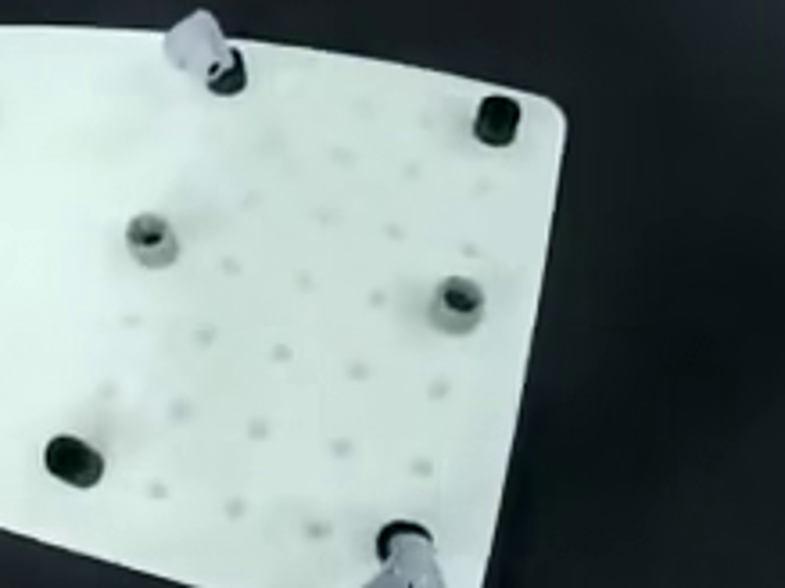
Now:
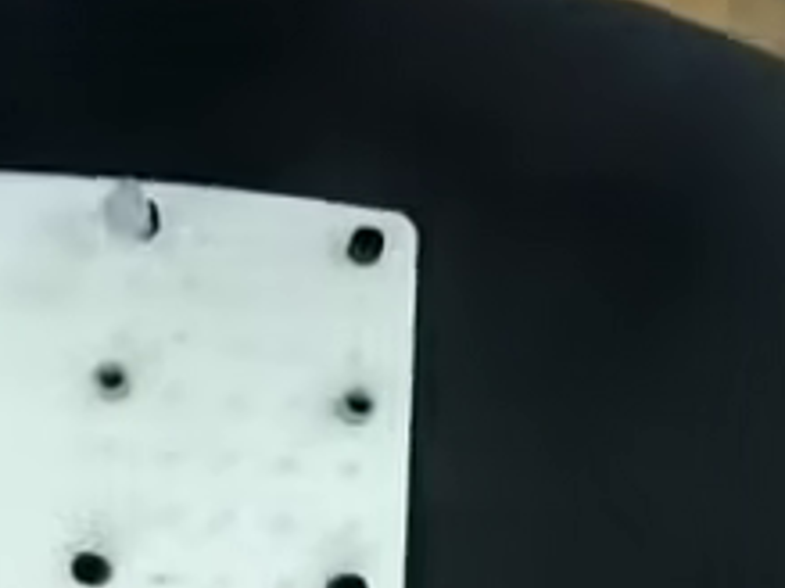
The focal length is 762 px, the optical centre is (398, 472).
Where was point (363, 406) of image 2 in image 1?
[468, 309]
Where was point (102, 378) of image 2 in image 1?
[138, 235]
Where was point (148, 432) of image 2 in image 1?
[187, 308]
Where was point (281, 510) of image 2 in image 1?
[339, 429]
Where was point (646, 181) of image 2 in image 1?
out of view
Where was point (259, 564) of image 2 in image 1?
[299, 494]
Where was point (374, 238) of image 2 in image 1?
[509, 113]
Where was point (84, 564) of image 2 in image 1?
[64, 452]
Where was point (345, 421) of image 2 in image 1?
[443, 327]
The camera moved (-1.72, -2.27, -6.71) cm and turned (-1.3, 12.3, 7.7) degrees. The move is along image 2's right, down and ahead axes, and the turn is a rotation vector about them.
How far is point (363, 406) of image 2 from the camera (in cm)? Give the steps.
Same point in image 1: (468, 309)
Lens distortion: small
Corrected for the turn = (468, 309) rotated by (1.3, -12.3, -7.7) degrees = (280, 293)
Disparity in y = 293 - 406 = -113 px
Pixels from centre = 293 - 472 = -179 px
Depth = (focal length * move down - pixels from centre * move ahead) / disparity = (762 * (-2.27) - (-179) * (-6.71)) / (-113) = (-1729.74 - 1201.09) / (-113) = -2930.83 / (-113) = 25.9 cm
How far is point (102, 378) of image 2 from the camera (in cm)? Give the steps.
Same point in image 1: (138, 235)
Lens distortion: too large to triangulate
Depth: about 22.9 cm
